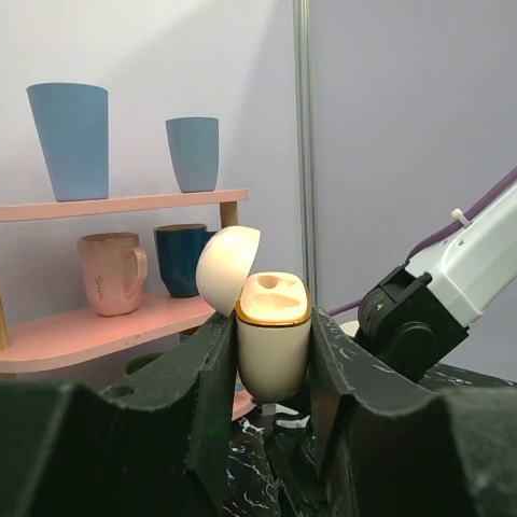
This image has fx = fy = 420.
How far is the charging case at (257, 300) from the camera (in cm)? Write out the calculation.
Physical size: about 5.3 cm
Edges: (224, 228), (299, 388)
Size in the image = sqrt((299 - 224)^2 + (388 - 228)^2) = 177 px
Depth = focal length * physical size / size in the image = 420 * 5.3 / 177 = 12.6 cm
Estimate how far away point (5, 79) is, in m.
0.601
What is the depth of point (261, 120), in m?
0.955
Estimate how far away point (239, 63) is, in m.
0.893
